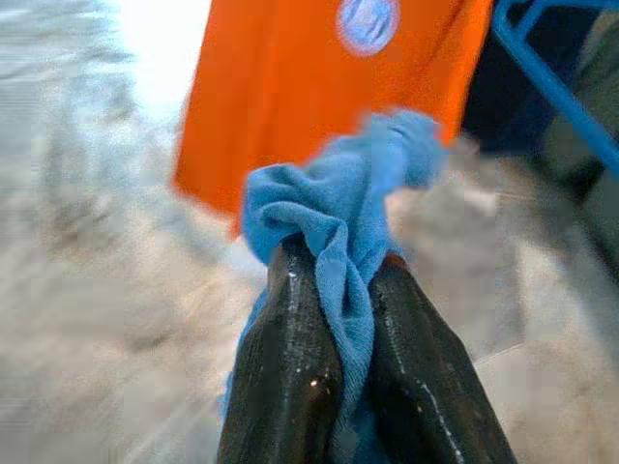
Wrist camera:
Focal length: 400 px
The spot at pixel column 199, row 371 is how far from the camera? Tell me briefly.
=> It's roughly 0.653 meters from the lens.
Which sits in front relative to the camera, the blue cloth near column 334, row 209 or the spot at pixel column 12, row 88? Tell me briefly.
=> It looks like the blue cloth near column 334, row 209 is nearer.
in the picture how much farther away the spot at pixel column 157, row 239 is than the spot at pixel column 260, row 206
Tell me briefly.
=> It's 0.705 meters farther away.
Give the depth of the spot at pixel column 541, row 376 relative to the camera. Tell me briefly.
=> Estimated at 0.798 meters.
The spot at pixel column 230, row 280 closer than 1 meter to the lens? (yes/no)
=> Yes.
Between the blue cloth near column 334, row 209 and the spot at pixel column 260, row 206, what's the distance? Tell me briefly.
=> 0.021 meters
